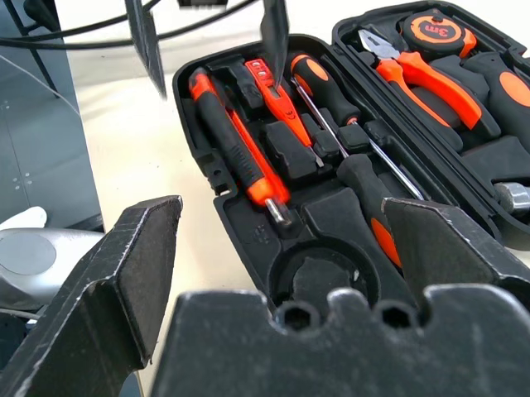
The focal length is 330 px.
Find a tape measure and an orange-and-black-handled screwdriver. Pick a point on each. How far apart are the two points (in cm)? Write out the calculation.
Tape measure: at (431, 33), depth: about 29.2 cm
Orange-and-black-handled screwdriver: at (267, 192), depth: about 20.0 cm
Gap in the image plane: about 20.5 cm
Depth gap = 29.2 - 20.0 = 9.2 cm
Distance = sqrt(gap in the image plane^2 + depth gap^2) = sqrt(20.5^2 + 9.2^2) = 22.5 cm
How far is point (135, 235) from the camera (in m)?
0.067
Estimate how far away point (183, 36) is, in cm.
34.2
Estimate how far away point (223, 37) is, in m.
0.339
